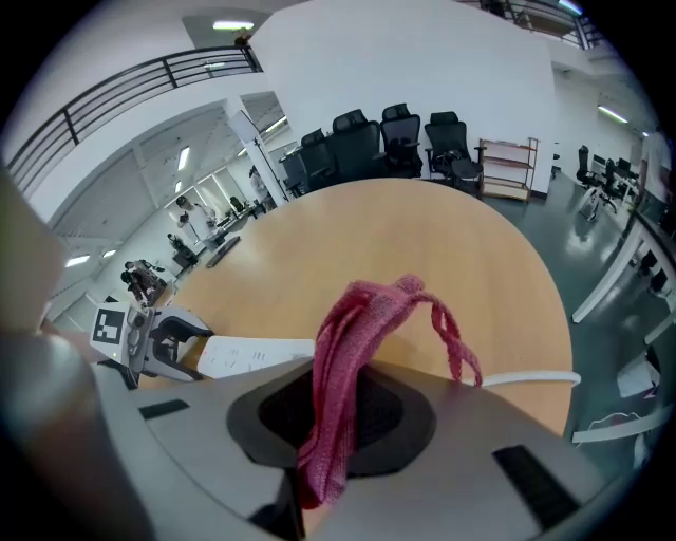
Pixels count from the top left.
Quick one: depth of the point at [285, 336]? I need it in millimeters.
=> 197 mm
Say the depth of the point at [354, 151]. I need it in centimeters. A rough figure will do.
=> 143 cm
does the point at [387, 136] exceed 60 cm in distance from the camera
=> yes
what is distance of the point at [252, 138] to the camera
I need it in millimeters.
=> 1572 mm
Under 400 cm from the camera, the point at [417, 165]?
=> yes
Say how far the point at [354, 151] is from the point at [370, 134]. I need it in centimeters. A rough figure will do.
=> 24 cm
